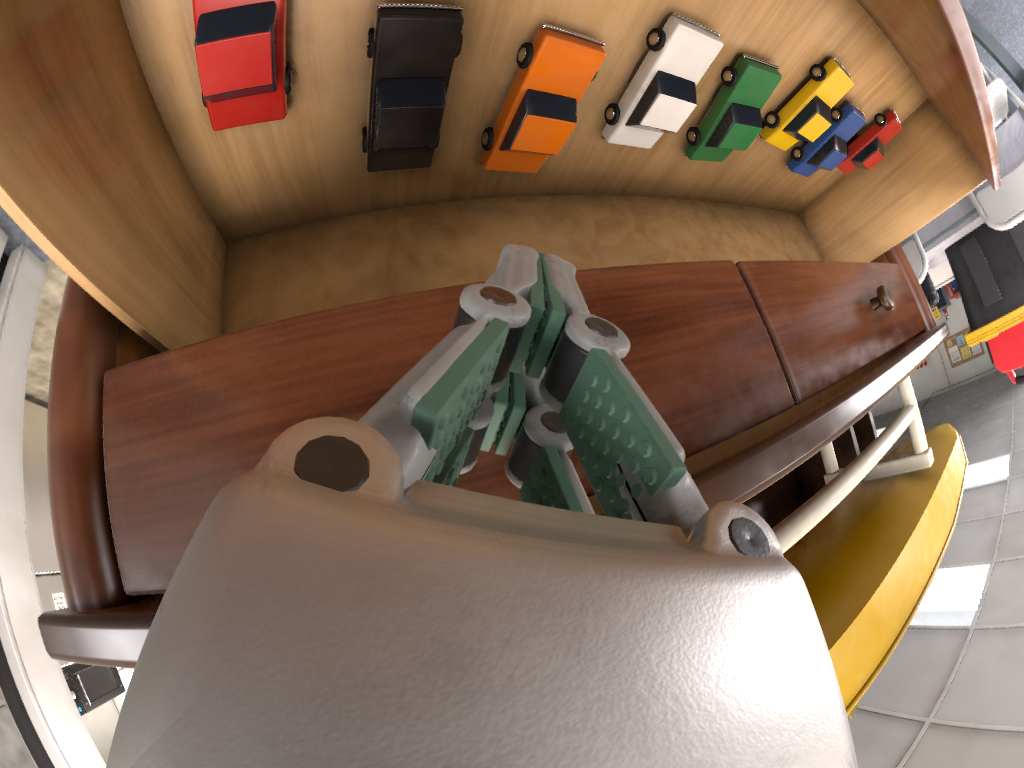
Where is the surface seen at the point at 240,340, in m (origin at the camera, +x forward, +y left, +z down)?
(0.157, 0.130, -0.021)

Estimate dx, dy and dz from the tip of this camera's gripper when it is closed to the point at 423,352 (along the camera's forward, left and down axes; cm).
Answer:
(4.9, 4.2, 0.1)

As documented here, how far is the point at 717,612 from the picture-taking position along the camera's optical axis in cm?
3.4

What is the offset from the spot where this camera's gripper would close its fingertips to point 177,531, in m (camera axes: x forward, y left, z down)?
(-0.004, 0.152, 0.082)

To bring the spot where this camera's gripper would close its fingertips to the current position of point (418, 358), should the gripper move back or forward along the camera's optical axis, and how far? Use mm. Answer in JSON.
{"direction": "forward", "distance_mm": 48}

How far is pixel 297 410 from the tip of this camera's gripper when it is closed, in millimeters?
103

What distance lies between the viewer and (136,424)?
0.429ft

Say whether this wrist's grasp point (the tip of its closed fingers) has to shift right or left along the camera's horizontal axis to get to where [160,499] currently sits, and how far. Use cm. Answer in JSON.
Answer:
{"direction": "left", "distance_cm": 16.4}

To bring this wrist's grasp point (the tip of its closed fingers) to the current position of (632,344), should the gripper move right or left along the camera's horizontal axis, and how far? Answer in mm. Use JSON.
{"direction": "right", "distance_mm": 63}

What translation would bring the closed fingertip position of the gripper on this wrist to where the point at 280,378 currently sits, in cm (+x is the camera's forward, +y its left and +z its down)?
(2.9, 10.6, 1.3)

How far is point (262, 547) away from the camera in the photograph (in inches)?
1.05

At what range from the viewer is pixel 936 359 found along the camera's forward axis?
424.6cm

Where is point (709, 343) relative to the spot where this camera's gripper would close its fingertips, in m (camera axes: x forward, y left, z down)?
(0.093, -0.120, -0.009)

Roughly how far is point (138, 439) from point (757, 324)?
0.377 meters

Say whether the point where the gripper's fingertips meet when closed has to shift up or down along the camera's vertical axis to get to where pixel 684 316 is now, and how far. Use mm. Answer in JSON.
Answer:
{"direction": "up", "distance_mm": 25}

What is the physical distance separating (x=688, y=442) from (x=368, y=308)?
178mm

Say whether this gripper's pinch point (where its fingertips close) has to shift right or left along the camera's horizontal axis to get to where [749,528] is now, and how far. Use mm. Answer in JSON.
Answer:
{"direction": "right", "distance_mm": 33}

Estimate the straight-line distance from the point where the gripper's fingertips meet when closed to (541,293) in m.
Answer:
0.033

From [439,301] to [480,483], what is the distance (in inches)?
3.47

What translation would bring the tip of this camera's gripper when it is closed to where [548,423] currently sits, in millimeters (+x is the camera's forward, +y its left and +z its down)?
(-25, -8, 26)
